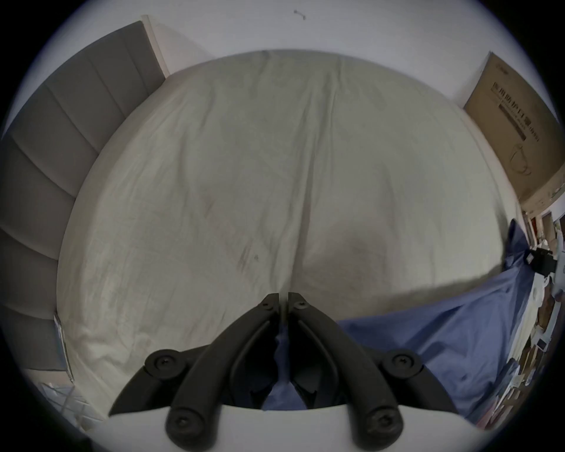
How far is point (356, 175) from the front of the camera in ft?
0.54

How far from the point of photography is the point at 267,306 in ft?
0.29

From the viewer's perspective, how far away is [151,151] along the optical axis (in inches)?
7.80

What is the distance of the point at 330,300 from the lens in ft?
0.41

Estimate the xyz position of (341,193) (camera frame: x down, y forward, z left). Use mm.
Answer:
(-33, 158, -58)

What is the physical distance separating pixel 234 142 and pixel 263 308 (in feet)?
0.62

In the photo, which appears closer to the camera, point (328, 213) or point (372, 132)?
point (328, 213)

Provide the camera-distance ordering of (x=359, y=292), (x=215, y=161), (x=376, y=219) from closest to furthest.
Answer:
(x=359, y=292) → (x=376, y=219) → (x=215, y=161)

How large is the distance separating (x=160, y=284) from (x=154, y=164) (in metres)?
0.17

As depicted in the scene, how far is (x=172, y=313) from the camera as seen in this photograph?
0.12m

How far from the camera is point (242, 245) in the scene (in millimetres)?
142

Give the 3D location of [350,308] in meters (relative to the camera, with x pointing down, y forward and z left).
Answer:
(0.069, 0.122, -0.056)

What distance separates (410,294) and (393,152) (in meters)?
0.18

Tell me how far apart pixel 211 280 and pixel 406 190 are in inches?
8.95

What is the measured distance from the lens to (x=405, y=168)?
6.70 inches

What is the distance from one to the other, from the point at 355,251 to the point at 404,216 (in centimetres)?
7.5

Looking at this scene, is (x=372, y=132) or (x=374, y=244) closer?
(x=374, y=244)

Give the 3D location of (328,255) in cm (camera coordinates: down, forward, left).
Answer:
(2.4, 13.8, -3.9)

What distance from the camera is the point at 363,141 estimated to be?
0.605ft

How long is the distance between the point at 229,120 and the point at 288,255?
208 mm

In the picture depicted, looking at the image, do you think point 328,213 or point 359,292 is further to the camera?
point 328,213

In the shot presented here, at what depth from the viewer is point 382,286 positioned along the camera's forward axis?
0.13m

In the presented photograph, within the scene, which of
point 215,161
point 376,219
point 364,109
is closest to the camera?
point 376,219
